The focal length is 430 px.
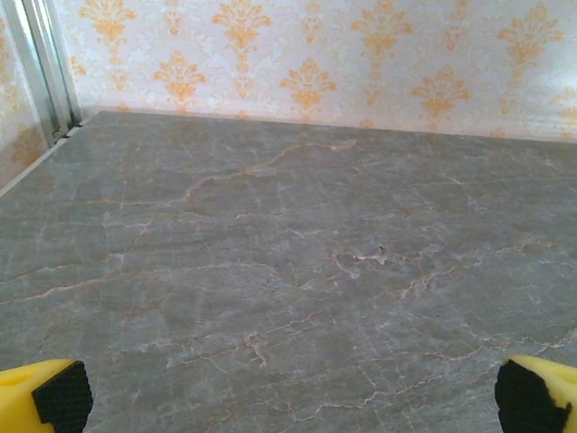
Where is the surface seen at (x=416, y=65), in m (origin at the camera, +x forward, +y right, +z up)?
(0.468, 0.139, 0.164)

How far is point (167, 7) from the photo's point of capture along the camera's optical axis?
45.2 cm

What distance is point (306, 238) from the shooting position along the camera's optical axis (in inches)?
12.12

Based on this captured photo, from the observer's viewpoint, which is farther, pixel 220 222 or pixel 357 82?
pixel 357 82

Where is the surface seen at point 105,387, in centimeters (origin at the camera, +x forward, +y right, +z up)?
(20.5, -9.0, -8.4)

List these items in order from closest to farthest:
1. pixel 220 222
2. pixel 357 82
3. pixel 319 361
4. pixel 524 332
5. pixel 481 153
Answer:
pixel 319 361
pixel 524 332
pixel 220 222
pixel 481 153
pixel 357 82

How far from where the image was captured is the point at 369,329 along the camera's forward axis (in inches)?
9.53

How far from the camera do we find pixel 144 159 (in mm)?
400

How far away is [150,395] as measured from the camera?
203 mm

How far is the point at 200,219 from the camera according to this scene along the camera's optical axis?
32.4cm

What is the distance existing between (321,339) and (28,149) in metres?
0.421

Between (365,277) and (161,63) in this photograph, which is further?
(161,63)

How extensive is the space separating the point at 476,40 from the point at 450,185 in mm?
180

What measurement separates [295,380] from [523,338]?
0.132 metres

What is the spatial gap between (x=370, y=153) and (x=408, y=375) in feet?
0.826

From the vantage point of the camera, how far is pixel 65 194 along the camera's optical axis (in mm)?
345

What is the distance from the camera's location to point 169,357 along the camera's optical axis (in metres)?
0.221

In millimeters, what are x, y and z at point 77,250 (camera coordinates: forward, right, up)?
(288, -144, -23)

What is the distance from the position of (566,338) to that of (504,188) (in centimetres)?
16.9

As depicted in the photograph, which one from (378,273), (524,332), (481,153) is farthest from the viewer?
(481,153)

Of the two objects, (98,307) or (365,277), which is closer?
(98,307)

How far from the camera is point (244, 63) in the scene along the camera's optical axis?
0.475 meters

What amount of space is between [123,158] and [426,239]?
0.918 ft
